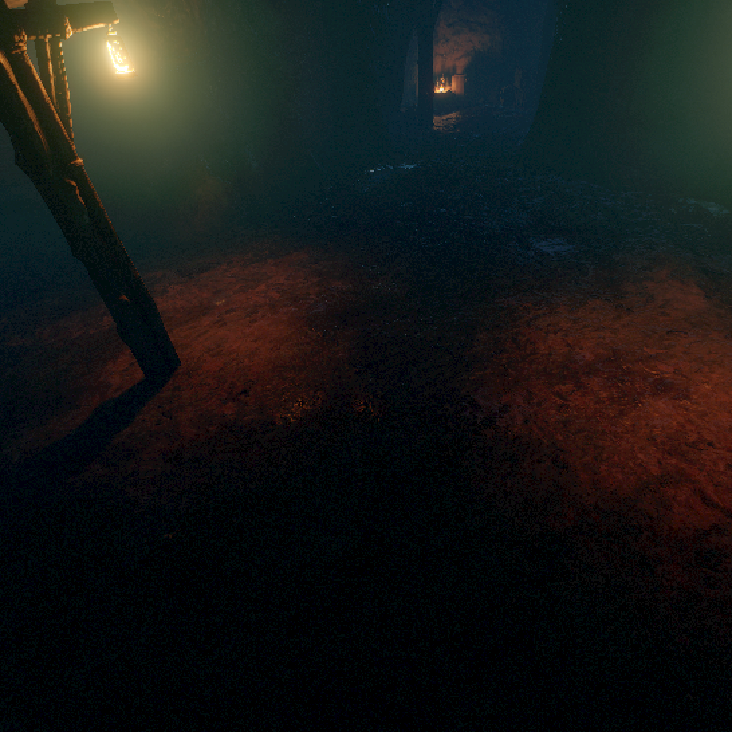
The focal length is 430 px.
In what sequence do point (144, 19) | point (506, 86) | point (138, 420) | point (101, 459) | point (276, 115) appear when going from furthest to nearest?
point (506, 86) → point (276, 115) → point (144, 19) → point (138, 420) → point (101, 459)

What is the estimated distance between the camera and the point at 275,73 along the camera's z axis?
11.1 m

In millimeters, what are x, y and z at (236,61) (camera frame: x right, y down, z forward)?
(-3044, -7206, 10569)

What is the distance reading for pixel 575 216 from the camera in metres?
9.57

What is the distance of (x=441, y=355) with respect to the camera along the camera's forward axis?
6.23 metres

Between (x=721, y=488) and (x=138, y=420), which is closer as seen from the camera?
(x=721, y=488)

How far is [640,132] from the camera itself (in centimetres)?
1074

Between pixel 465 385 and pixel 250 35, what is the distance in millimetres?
9834

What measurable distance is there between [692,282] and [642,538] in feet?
17.1

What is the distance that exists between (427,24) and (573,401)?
15.4m

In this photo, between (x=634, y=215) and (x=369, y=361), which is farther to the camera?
(x=634, y=215)

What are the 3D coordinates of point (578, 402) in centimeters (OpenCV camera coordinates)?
(274, 48, 542)

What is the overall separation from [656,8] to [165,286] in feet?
40.8

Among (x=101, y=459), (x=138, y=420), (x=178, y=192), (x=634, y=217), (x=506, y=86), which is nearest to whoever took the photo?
(x=101, y=459)

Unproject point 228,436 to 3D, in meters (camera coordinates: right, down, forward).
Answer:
(-1.77, 0.92, 5.57)

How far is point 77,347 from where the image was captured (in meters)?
7.48

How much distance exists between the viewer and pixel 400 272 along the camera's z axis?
834cm

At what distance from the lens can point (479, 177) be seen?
12.2m

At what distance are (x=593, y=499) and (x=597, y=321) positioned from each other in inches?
130

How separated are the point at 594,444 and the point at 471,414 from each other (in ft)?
4.76

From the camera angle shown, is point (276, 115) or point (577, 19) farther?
point (276, 115)

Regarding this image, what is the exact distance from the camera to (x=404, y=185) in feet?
39.3

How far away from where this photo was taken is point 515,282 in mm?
7707
